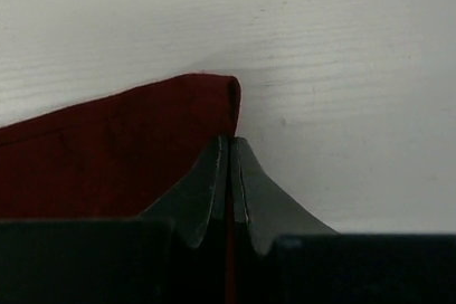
camera to the maroon cloth @ (x=104, y=157) distance pls
Report lengths in metres.

Maybe 0.162 meters.

If I wanted my jaws lined up with the maroon cloth @ (x=104, y=157), how far would I slide sideways, in metres?

Roughly 0.046 meters to the left.

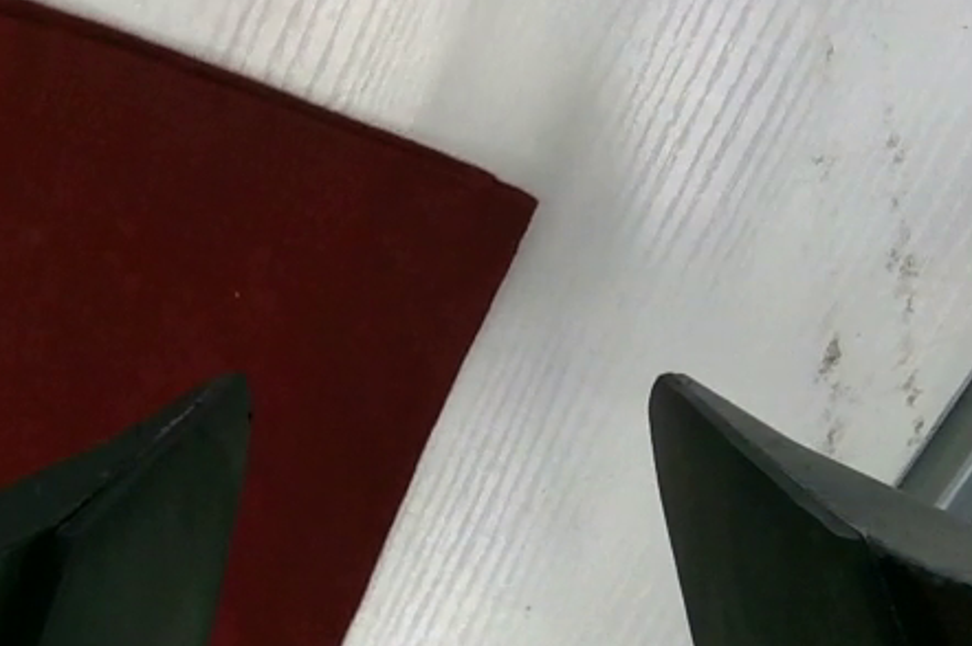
camera to the maroon cloth @ (x=27, y=220) distance pls
Report lengths in metres.

Maybe 0.194 meters.

If I wanted my jaws lined up with the maroon cloth @ (x=27, y=220), how far would I slide sideways, in metres?

Roughly 0.095 meters to the left.

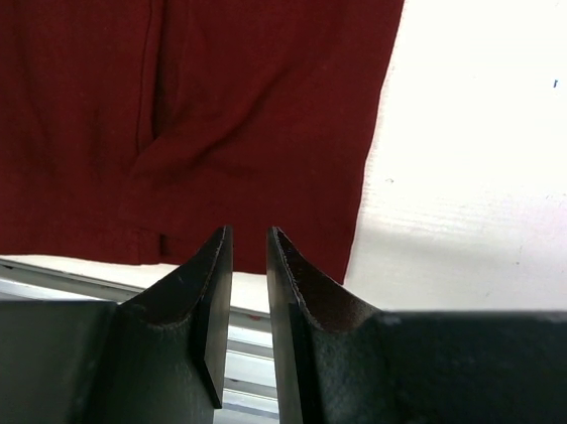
camera to the maroon cloth @ (x=168, y=92) distance pls
Report lengths in metres.

Maybe 0.217 meters.

If I wanted my jaws lined up with the maroon cloth @ (x=168, y=92), how far would I slide sideways, in metres?

Roughly 0.044 meters to the left.

